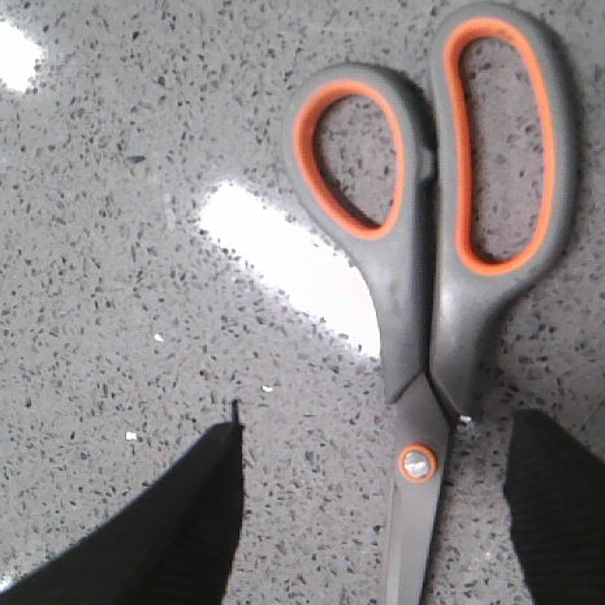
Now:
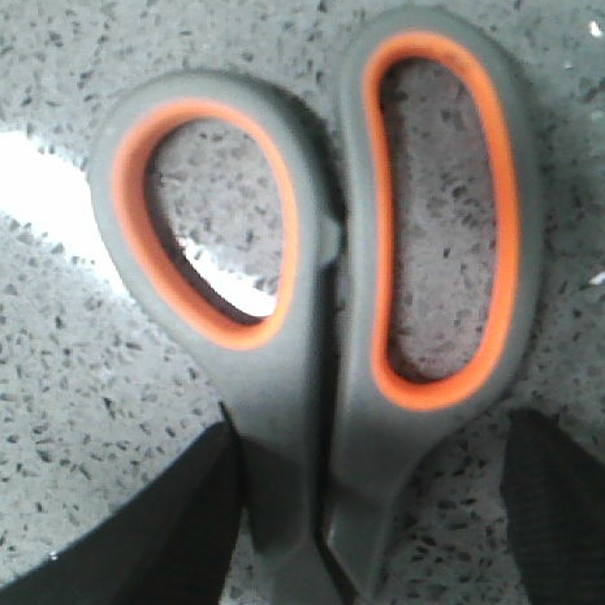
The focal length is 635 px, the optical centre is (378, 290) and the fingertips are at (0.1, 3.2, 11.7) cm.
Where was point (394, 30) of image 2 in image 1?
[464, 18]
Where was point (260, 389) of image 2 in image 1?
[384, 265]
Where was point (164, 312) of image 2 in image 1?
[324, 219]
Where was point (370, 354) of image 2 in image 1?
[455, 238]
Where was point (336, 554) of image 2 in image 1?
[439, 382]
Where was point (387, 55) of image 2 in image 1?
[459, 35]
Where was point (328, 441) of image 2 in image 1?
[431, 303]
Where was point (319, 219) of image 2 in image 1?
[417, 149]
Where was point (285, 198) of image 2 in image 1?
[396, 137]
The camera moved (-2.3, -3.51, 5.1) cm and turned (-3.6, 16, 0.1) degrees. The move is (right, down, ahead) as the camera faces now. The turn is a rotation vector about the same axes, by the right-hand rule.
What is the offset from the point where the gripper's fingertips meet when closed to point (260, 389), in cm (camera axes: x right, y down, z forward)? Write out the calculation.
Match in image 1: (384, 265)
Lens distortion: small
Without the rotation = (384, 265) rotated by (3.6, -16, -0.1) degrees = (202, 223)
Disparity in y = 223 - 389 = -166 px
Pixels from centre = 223 - 290 = -67 px
Depth = (focal length * move down - pixels from centre * move ahead) / disparity = (635 * (-3.51) - (-67) * 5.1) / (-166) = (-2228.85 - (-341.7)) / (-166) = -1887.15 / (-166) = 11.4 cm
Right of the camera = (x - centre x) * depth / focal length = (260 - 378) * 11.4 / 635 = -2.1 cm
Down from the camera = (y - centre y) * depth / focal length = (389 - 290) * 11.4 / 635 = 1.8 cm
Offset = (right, down, depth) - fingertips = (-2.1, 1.8, 11.4) - (0.1, 3.2, 11.7) = (-2.2, -1.4, -0.3) cm
Would the fingertips close on that exact spot? maybe
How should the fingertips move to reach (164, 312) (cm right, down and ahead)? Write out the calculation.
Match in image 1: (324, 219)
Lens distortion: small
Without the rotation = (324, 219) rotated by (3.6, -16, -0.1) degrees = (134, 172)
Disparity in y = 172 - 312 = -140 px
Pixels from centre = 172 - 290 = -118 px
Depth = (focal length * move down - pixels from centre * move ahead) / disparity = (635 * (-3.51) - (-118) * 5.1) / (-140) = (-2228.85 - (-601.8)) / (-140) = -1627.05 / (-140) = 11.6 cm
Right of the camera = (x - centre x) * depth / focal length = (164 - 378) * 11.6 / 635 = -3.9 cm
Down from the camera = (y - centre y) * depth / focal length = (312 - 290) * 11.6 / 635 = 0.4 cm
Offset = (right, down, depth) - fingertips = (-3.9, 0.4, 11.6) - (0.1, 3.2, 11.7) = (-4.0, -2.8, -0.1) cm
Would the fingertips close on that exact spot? no
